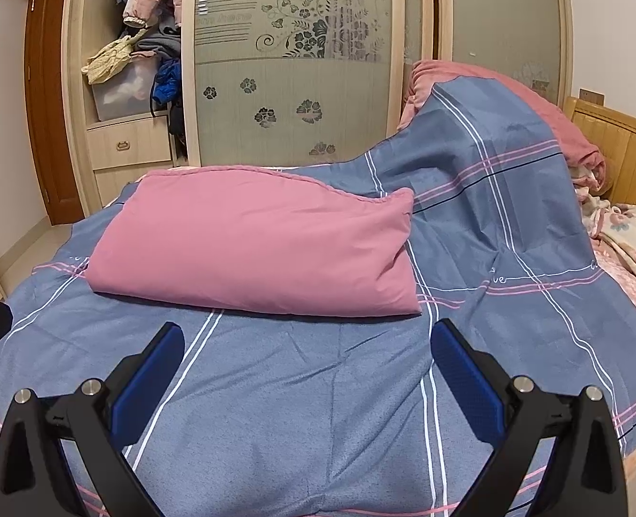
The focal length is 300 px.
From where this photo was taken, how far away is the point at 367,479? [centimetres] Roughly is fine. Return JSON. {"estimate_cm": 21}
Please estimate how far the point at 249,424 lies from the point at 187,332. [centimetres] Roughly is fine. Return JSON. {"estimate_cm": 16}
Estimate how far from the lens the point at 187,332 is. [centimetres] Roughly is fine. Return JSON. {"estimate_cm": 36}
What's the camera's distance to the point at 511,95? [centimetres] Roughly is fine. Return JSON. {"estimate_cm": 58}
